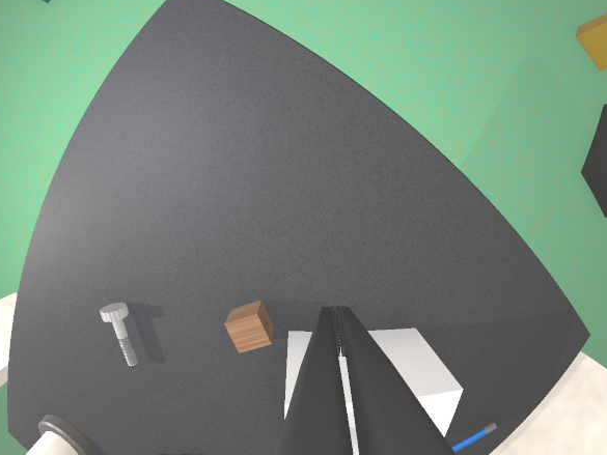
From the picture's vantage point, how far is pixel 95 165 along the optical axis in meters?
0.195

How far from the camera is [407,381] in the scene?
0.152 meters

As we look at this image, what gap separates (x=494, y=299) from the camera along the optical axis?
0.720 ft

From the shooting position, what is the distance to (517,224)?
2.917ft

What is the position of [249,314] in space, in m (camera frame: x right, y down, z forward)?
(-0.036, 0.059, 0.192)

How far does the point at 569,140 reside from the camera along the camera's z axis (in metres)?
0.844

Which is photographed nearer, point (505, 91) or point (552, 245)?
point (505, 91)

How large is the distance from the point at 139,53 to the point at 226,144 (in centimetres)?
11.2

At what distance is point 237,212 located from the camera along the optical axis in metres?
0.204

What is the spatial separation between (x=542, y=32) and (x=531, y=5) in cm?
13.7

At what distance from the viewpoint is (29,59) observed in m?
0.738

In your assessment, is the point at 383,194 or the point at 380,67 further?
the point at 380,67

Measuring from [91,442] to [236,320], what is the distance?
0.317 metres

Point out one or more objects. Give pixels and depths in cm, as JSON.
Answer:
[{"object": "pencil", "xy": [474, 436], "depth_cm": 24.0}, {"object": "bolt", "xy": [115, 317], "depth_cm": 19.2}, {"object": "block", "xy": [250, 326], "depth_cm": 19.0}]

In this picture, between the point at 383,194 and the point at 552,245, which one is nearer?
the point at 383,194

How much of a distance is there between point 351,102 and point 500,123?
955mm

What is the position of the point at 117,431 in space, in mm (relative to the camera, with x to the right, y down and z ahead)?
(-212, 236, 237)

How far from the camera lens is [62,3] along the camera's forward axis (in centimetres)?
70.6
